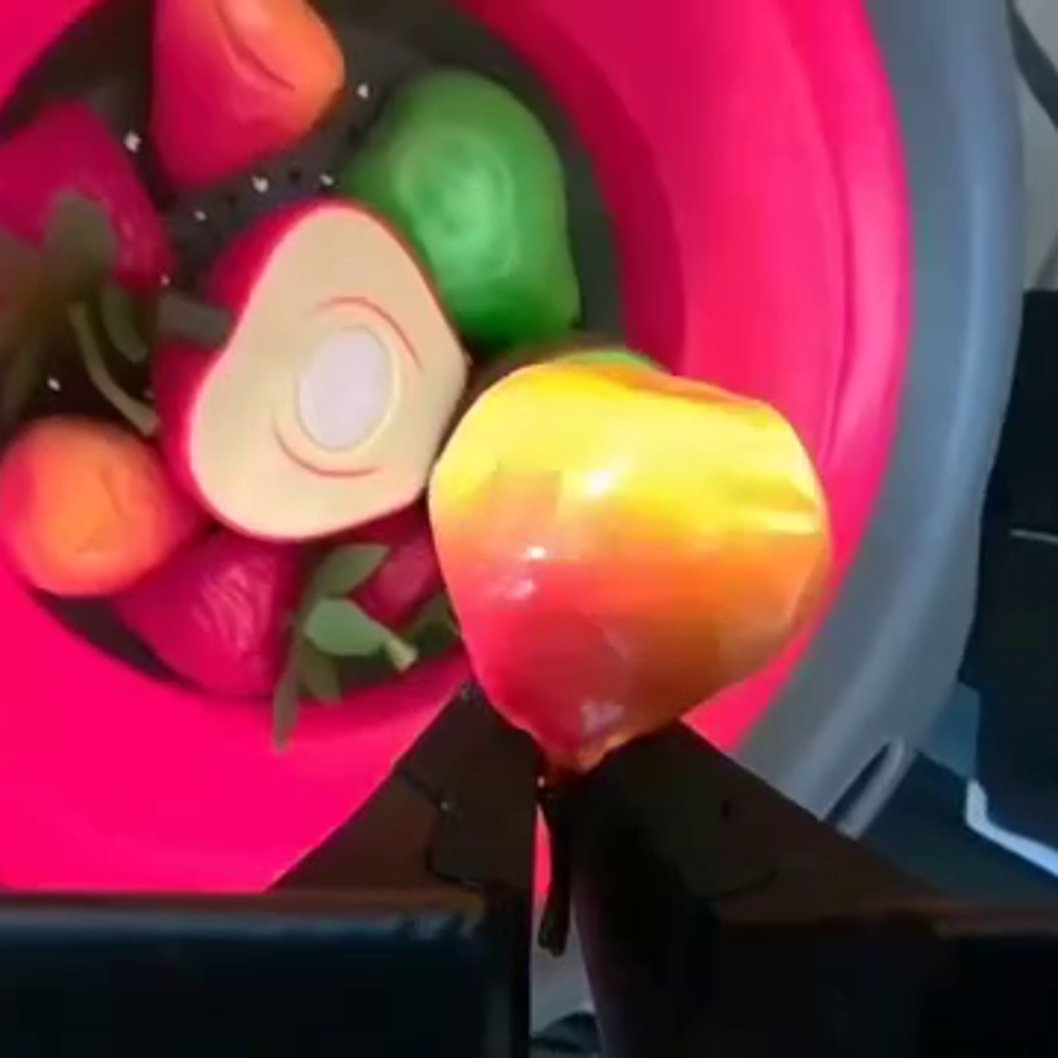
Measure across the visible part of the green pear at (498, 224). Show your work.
Real span ≈ 5.7 cm
Endpoints: (391, 98), (578, 317)
Apparent span = sqrt((578 - 391)^2 + (317 - 98)^2) = 288 px
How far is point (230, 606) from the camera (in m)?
0.166
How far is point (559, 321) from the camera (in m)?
0.198
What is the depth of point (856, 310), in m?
0.177
